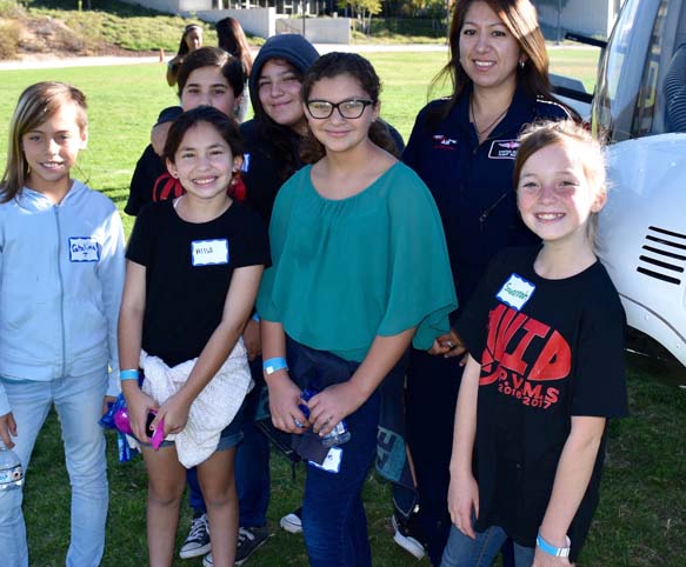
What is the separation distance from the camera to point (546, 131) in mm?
2093

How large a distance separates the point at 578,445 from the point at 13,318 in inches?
68.3

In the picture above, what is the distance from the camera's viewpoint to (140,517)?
3.62 meters

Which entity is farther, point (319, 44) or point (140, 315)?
point (319, 44)

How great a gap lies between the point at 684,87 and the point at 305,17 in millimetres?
61827

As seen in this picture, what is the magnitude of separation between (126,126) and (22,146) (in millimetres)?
13302

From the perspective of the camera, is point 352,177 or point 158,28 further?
point 158,28

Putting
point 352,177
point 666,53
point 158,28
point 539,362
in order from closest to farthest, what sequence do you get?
point 539,362 < point 352,177 < point 666,53 < point 158,28

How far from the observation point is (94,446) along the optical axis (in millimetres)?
2884

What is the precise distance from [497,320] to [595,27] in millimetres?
4243

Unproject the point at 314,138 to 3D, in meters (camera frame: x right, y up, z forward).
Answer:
(-0.09, 0.46, 2.70)

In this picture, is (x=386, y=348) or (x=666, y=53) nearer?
(x=386, y=348)

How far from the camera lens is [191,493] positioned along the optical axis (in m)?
3.41

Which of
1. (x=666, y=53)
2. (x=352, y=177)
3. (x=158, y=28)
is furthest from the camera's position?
(x=158, y=28)

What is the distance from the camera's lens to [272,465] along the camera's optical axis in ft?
13.5

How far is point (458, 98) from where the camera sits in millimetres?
2756

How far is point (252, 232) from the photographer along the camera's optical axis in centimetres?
260

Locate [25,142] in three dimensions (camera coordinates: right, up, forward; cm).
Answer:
(-99, 44, 268)

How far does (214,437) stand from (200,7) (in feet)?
207

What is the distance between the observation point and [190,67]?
3178mm

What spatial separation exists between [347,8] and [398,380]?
7034cm

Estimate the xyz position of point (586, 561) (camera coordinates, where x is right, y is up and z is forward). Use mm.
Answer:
(940, -1073, 3286)

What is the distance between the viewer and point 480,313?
86.7 inches
